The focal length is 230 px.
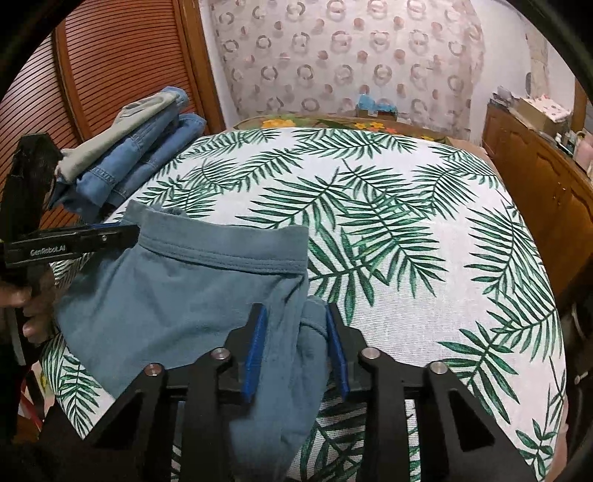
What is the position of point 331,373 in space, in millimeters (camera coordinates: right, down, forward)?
(19, 60, 106)

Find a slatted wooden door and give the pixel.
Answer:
[111, 67]

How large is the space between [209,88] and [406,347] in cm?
167.7

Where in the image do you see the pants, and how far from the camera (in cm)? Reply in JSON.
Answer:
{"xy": [178, 297], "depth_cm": 14.3}

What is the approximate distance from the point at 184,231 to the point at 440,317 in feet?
0.63

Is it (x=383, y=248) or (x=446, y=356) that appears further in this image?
(x=383, y=248)

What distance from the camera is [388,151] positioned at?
0.28 metres

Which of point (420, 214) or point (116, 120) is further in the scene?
point (116, 120)

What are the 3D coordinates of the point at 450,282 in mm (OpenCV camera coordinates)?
(109, 20, 136)

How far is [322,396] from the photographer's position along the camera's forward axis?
3.81 inches

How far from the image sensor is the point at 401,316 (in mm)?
127

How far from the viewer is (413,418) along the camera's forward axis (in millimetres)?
81

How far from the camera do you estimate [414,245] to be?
163mm

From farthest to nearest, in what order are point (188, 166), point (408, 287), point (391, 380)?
point (188, 166) > point (408, 287) > point (391, 380)

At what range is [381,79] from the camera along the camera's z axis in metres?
1.36

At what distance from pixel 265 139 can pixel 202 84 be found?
3.951 feet

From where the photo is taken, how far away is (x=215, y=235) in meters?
0.16

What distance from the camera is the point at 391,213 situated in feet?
0.63

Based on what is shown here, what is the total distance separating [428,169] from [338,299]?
22.2 cm
